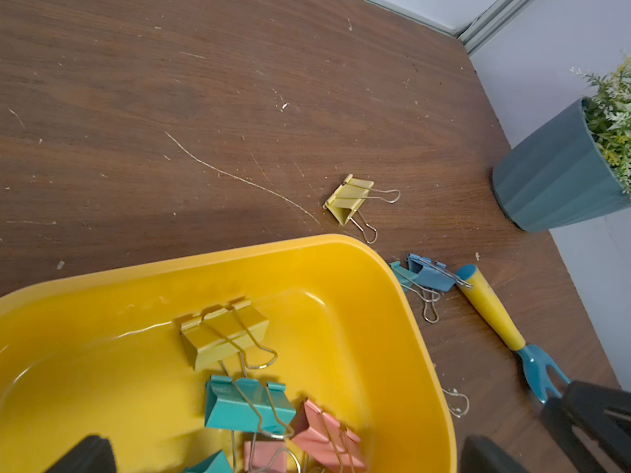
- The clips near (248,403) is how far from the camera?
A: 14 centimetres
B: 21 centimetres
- B
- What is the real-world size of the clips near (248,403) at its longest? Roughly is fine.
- 6 centimetres.
